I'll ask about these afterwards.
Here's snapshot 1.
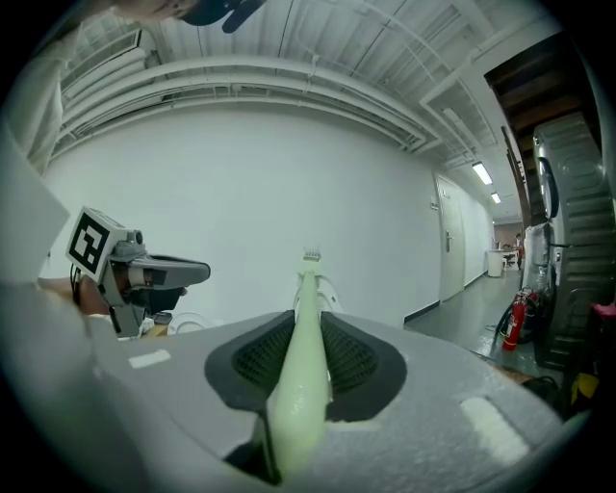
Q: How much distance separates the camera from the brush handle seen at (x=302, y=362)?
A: I'd say 7 cm.
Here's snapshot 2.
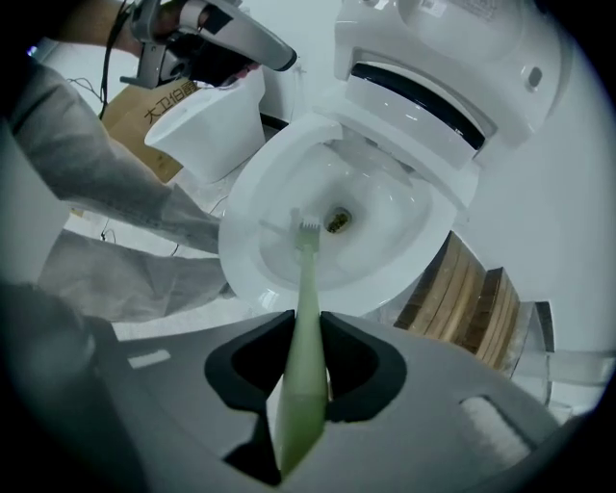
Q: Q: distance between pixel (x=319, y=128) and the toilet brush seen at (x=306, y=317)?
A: Straight line: 35 cm.
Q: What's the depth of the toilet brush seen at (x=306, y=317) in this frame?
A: 11 cm, roughly.
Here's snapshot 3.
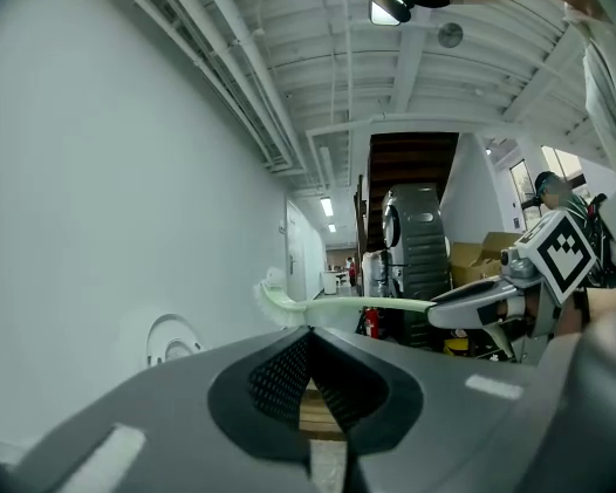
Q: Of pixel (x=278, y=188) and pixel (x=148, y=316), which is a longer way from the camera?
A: The farther one is pixel (x=278, y=188).
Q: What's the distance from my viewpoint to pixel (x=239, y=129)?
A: It's roughly 142 cm from the lens.
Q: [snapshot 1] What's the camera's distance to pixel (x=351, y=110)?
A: It's about 111 cm away.
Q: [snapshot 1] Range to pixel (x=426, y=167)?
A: It's roughly 160 cm from the lens.
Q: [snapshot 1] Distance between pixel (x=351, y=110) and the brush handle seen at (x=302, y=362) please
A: Close to 178 cm.
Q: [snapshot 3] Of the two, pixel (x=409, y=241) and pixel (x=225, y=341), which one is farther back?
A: Pixel (x=409, y=241) is further.
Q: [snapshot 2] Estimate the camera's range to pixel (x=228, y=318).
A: 55 cm or so.
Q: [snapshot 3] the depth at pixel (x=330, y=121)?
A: About 163 cm from the camera.
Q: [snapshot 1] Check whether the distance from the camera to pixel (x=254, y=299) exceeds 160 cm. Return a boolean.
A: false
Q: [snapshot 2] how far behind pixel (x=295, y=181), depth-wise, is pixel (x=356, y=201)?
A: 5 cm farther.
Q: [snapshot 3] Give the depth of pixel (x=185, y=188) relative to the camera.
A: Around 87 cm.
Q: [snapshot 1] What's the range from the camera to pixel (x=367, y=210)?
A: That's 124 cm.
